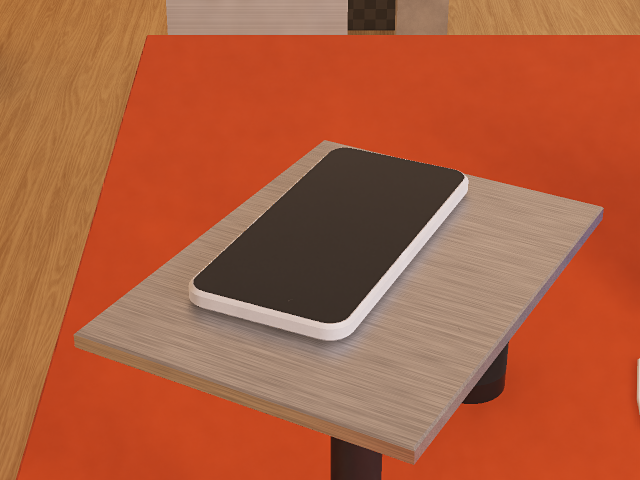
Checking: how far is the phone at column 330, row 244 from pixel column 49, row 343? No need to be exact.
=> 158 cm
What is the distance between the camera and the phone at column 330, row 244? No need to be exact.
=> 57 cm
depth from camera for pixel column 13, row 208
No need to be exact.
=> 248 cm
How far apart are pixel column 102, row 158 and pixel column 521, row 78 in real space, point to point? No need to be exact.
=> 146 cm
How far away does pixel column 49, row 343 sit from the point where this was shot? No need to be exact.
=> 209 cm
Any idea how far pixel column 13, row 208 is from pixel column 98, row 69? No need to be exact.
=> 69 cm
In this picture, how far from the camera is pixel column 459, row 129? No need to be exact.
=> 125 cm
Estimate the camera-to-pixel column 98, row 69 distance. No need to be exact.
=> 307 cm
